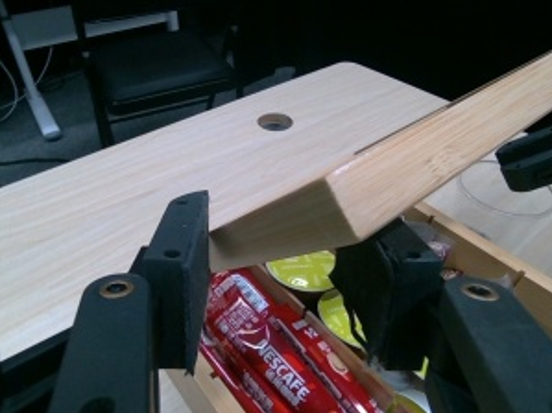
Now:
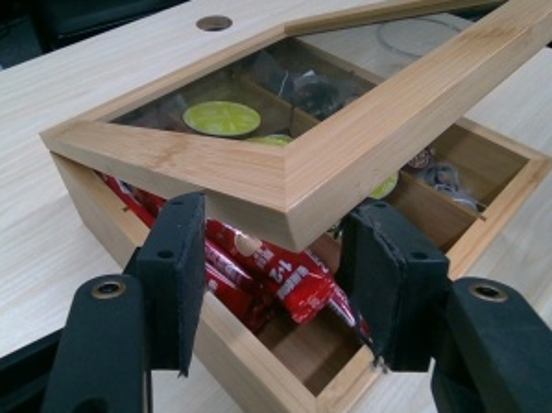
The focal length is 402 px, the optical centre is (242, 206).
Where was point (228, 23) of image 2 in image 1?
[288, 121]
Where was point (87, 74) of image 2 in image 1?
[152, 171]
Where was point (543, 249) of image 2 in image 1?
out of view
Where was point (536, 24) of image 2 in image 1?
out of view
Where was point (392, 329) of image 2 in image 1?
on the gripper
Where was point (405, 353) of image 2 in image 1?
on the gripper
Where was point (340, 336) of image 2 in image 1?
out of view
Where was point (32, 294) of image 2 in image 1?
out of view
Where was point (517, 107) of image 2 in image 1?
out of view
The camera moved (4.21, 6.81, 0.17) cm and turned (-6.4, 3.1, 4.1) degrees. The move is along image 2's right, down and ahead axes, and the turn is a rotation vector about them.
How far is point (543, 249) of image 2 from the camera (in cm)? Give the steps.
In image 1: out of view, so can't triangulate
Estimated depth ≈ 29.1 cm
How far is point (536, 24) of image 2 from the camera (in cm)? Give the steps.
In image 1: out of view, so can't triangulate
Estimated depth ≈ 15.1 cm
